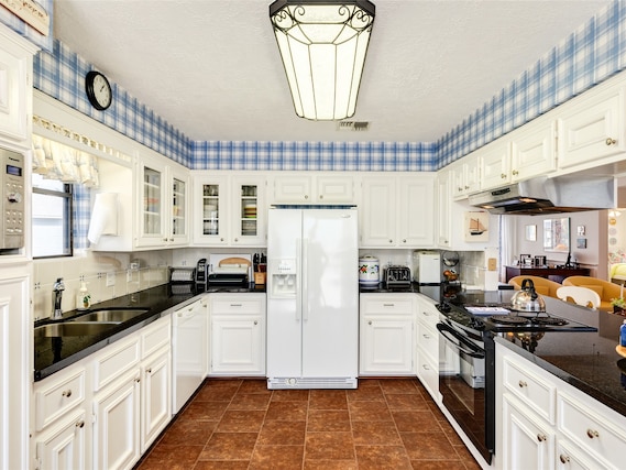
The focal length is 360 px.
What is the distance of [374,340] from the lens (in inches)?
135

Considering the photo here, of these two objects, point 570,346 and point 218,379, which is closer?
point 570,346

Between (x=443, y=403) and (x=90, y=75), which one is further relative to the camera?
(x=443, y=403)

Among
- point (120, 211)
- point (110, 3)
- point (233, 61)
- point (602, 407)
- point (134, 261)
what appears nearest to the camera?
point (602, 407)

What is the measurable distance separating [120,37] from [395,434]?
297 centimetres

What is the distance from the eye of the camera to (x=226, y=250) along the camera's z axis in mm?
4006

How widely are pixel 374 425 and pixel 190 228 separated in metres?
2.51

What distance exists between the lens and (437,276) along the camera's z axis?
3744 mm

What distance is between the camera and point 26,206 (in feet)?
4.25

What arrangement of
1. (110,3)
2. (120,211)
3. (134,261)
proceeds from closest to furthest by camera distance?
(110,3)
(120,211)
(134,261)

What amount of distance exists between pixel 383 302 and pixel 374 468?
1498 millimetres

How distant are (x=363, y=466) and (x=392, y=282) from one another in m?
1.83

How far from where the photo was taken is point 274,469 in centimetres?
219

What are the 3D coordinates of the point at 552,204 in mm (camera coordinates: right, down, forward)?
(1361, -174, 1985)

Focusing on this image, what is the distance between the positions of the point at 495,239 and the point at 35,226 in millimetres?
3618

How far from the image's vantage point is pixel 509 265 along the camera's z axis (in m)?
8.37

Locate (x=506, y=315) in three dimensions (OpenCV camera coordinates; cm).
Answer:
(123, 51, 224)

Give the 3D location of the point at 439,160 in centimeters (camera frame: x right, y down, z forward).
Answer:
(131, -77, 365)

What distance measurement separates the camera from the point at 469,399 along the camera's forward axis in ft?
7.01

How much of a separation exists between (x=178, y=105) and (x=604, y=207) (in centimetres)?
291

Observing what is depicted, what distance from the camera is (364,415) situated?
9.27ft

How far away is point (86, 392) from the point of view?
169cm

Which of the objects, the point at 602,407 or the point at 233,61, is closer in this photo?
the point at 602,407
